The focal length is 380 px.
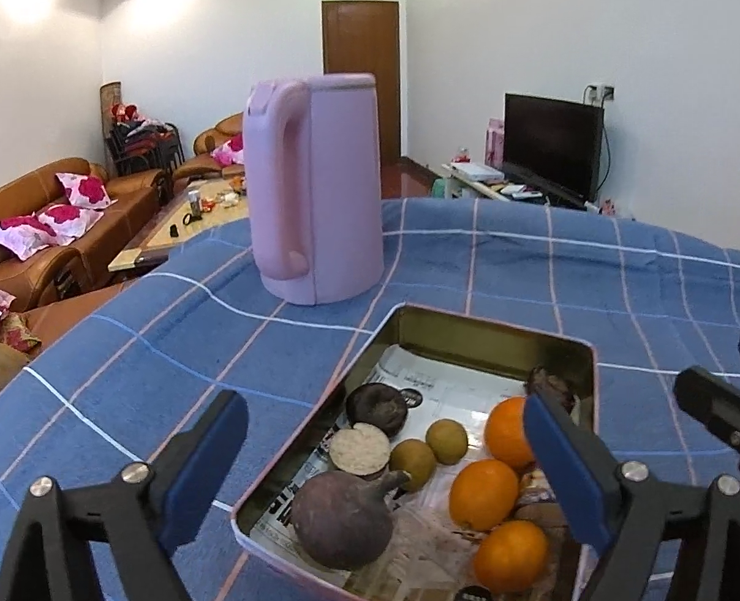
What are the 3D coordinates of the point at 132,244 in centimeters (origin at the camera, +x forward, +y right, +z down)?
(146.2, -109.5, -25.0)

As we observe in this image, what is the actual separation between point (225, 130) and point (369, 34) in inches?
76.50

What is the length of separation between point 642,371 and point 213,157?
11.636 feet

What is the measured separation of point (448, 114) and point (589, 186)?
1.982 metres

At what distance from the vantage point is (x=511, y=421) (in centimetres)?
19.1

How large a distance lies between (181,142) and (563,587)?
14.672 feet

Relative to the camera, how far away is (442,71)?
2897 millimetres

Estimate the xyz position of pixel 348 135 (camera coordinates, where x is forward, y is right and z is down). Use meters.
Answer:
(0.301, -0.019, -0.142)

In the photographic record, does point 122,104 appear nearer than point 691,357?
No

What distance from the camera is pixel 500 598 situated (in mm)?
129

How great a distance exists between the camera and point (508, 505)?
0.155m

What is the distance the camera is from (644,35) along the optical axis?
3.031 ft

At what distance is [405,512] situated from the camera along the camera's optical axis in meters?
0.181

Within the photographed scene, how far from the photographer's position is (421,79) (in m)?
3.417

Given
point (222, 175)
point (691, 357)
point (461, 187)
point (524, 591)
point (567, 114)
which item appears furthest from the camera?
point (222, 175)

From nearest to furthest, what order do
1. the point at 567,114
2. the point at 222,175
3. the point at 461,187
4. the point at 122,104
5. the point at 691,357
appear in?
1. the point at 691,357
2. the point at 567,114
3. the point at 461,187
4. the point at 222,175
5. the point at 122,104

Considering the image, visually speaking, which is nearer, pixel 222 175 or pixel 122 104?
pixel 222 175

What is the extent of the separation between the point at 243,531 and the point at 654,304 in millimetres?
429

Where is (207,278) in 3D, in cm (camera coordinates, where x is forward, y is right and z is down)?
(36.6, -17.0, -2.2)

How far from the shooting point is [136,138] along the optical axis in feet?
9.758

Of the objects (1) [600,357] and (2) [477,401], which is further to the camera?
(1) [600,357]

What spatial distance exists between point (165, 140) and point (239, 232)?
367.8 cm

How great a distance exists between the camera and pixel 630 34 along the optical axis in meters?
0.988
